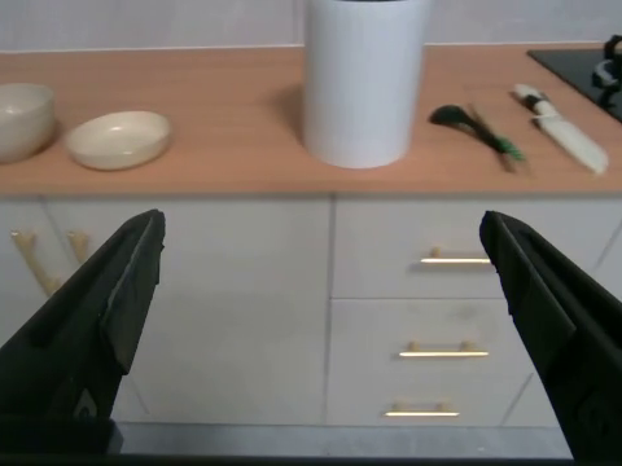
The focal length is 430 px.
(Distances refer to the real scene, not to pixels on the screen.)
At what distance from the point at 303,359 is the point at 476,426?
0.514 metres

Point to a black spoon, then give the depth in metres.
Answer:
[460,121], 0.608 metres

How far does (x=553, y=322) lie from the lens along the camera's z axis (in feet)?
0.303

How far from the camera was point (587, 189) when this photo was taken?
523mm

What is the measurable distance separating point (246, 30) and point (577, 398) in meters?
0.996

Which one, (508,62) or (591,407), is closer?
(591,407)

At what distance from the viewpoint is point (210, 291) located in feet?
2.182

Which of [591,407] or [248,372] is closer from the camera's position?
[591,407]

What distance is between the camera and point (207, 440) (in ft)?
3.342

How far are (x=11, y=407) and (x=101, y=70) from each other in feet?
3.004

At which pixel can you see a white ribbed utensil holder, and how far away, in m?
(363,78), 0.459 m

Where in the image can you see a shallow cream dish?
[119, 139]

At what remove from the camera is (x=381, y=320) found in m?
0.712

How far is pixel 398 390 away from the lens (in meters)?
0.876

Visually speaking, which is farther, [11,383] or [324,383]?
[324,383]

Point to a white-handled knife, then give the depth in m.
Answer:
(560,128), 0.599 m

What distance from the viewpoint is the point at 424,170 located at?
0.532 meters

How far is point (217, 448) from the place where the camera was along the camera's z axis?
100.9cm

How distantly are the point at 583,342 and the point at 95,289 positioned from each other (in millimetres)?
101

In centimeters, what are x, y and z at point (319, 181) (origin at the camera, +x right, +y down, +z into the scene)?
(1.0, -6.1, 51.2)

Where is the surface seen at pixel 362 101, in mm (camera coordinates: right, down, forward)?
(57, -146, 473)
